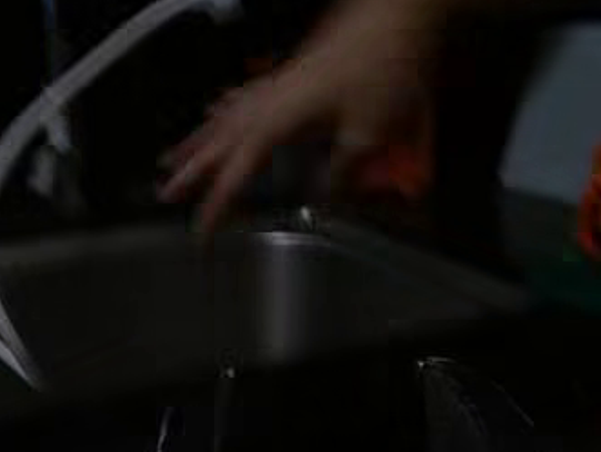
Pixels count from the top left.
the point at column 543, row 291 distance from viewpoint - 52.0 centimeters
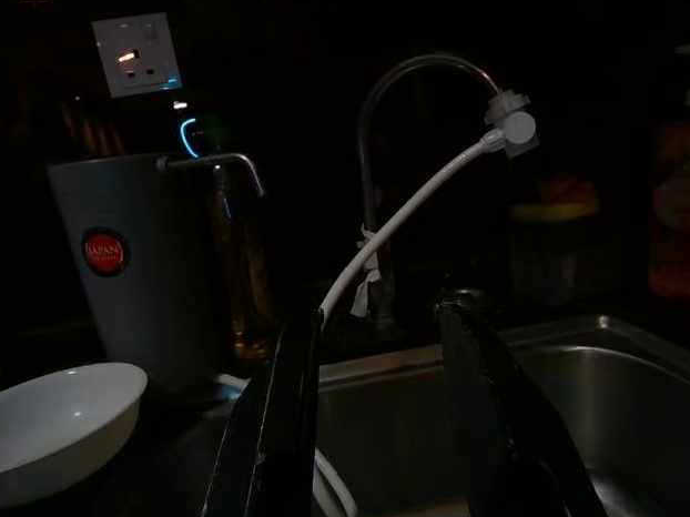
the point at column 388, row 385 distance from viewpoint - 48.4 centimeters
